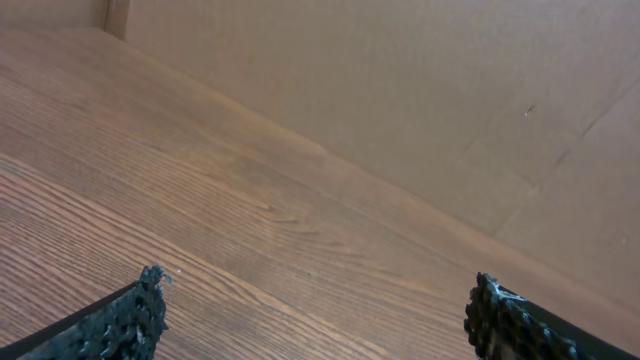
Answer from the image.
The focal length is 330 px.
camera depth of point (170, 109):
49.0 centimeters
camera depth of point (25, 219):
25.5 centimeters
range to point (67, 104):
39.3 centimeters
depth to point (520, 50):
50.9 centimeters
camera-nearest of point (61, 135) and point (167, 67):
point (61, 135)
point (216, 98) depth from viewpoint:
59.7 centimeters
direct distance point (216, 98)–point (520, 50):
51.8 centimeters
